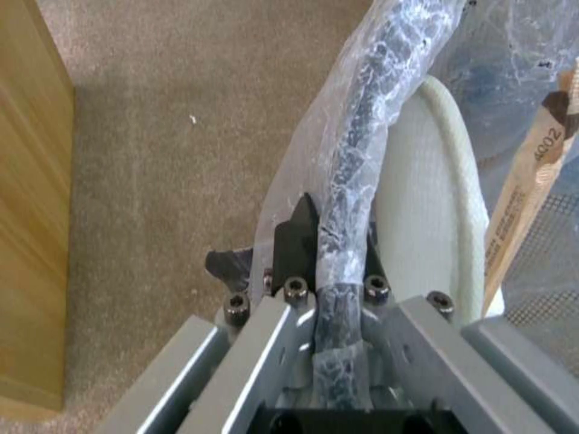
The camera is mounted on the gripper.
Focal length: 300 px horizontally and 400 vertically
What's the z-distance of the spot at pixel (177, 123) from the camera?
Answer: 46.6 cm
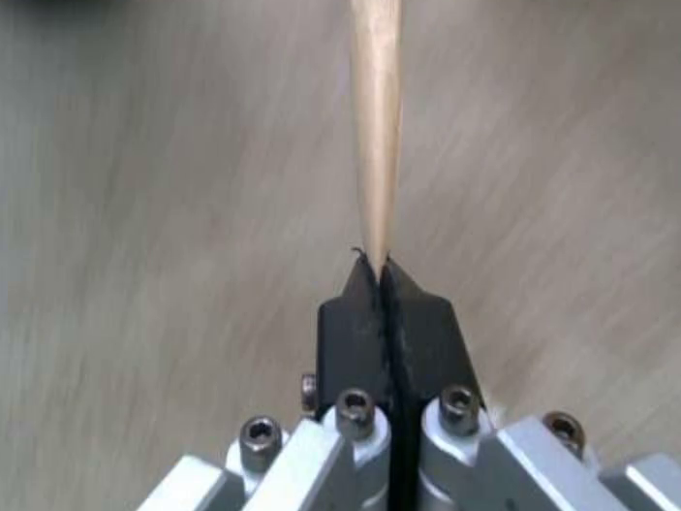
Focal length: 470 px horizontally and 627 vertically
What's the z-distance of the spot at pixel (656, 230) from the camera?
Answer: 37.5 cm
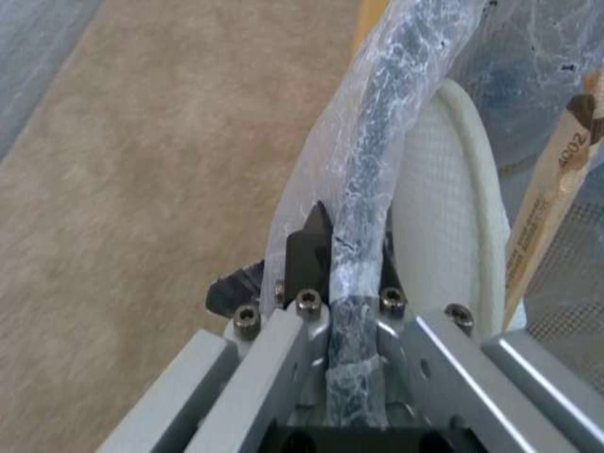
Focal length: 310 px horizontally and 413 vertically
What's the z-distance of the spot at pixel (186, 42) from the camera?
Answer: 61.3 cm
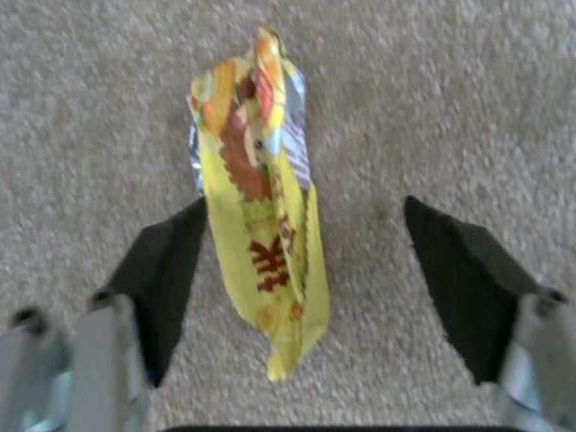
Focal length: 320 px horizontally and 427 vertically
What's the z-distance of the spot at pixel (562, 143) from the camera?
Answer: 12.2 cm
